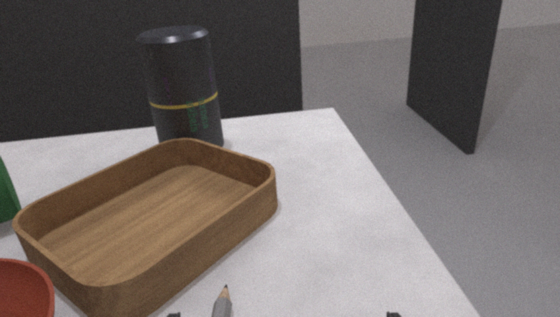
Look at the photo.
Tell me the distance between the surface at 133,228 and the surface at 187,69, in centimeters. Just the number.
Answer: 14
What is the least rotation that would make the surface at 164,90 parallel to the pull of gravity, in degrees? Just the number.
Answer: 0
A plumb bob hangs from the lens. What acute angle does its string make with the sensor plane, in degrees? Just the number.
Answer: 28
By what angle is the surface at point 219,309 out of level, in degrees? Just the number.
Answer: 0
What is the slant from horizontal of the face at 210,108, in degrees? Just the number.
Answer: 90
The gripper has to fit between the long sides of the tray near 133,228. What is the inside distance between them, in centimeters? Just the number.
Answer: 13
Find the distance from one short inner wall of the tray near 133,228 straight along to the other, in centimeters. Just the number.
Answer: 15
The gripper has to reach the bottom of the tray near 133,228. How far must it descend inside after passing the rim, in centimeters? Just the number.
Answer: 3
